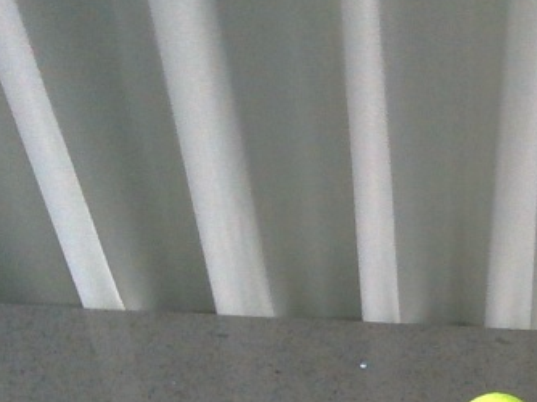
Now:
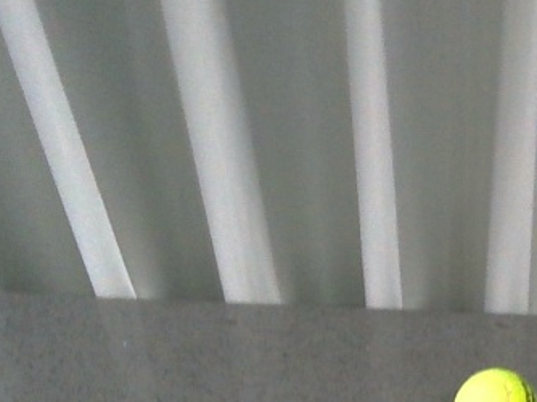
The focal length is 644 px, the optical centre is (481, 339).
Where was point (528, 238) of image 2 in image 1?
[531, 252]
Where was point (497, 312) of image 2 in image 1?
[498, 327]
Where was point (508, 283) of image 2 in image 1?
[510, 297]
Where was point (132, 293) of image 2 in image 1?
[120, 304]
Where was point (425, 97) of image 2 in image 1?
[425, 105]
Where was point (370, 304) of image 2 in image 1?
[367, 318]
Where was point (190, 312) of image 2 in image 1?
[180, 325]
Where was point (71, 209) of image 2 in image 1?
[57, 218]
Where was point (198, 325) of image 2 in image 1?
[188, 339]
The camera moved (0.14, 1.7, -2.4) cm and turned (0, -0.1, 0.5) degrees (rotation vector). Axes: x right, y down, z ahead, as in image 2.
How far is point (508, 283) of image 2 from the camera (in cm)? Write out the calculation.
Same point in image 1: (510, 297)
Lens distortion: small
Corrected for the turn = (510, 297) rotated by (0, 0.1, -0.5) degrees = (511, 297)
Shift in y = 297 - 283 = 14 px
Pixels from centre = 297 - 339 = -42 px
Depth = (focal length * move down - pixels from centre * move ahead) / shift = (644 * 1.7 - (-42) * (-2.4)) / 14 = (1094.8 - 100.8) / 14 = 994 / 14 = 71.0 cm
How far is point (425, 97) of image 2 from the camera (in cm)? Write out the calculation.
Same point in image 1: (425, 105)
Lens distortion: small
Corrected for the turn = (425, 105) rotated by (0, 0.1, -0.5) degrees = (424, 106)
Shift in y = 106 - 97 = 9 px, too small to triangulate
Estimated depth ~ 60.4 cm
